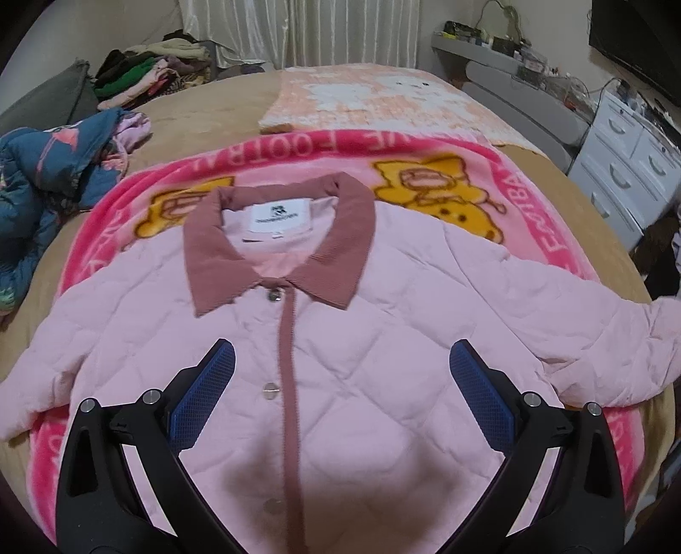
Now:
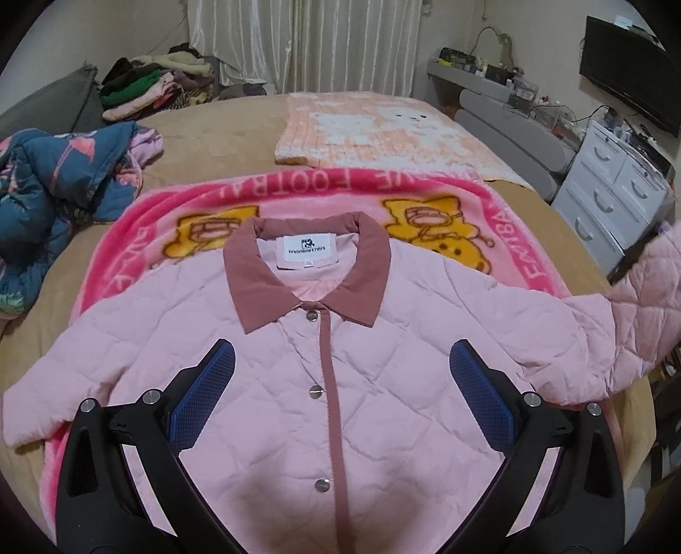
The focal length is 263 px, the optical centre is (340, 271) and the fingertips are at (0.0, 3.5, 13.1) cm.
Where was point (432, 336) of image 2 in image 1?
[425, 322]
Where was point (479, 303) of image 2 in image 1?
[487, 279]
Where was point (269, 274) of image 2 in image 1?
[228, 247]
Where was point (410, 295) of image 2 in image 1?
[399, 269]
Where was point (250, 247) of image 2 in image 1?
[210, 218]
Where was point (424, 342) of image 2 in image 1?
[413, 330]
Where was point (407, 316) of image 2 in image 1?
[394, 295]
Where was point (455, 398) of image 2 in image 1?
[453, 405]
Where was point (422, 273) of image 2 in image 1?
[415, 242]
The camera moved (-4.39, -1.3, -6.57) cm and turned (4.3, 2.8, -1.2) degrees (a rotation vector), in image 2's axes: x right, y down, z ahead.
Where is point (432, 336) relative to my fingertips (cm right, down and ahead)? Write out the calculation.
Match in image 1: (425, 322)
Lens distortion: too large to triangulate
Estimated depth ≈ 29.0 cm
Right of the camera ≈ 10.8 cm
Down from the camera ≈ 7.6 cm
Offset = (right, down, depth) − fingertips = (10.8, 7.6, 29.0) − (0.0, 3.5, 13.1) = (10.8, 4.1, 15.9) cm
Between the fingers? no
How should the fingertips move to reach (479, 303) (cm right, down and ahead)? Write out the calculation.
Match in image 1: (487, 279)
Lens distortion: too large to triangulate
Estimated depth ≈ 31.5 cm
Right of the camera ≈ 18.6 cm
Down from the camera ≈ 4.3 cm
Offset = (right, down, depth) − fingertips = (18.6, 4.3, 31.5) − (0.0, 3.5, 13.1) = (18.6, 0.8, 18.4) cm
Between the fingers? no
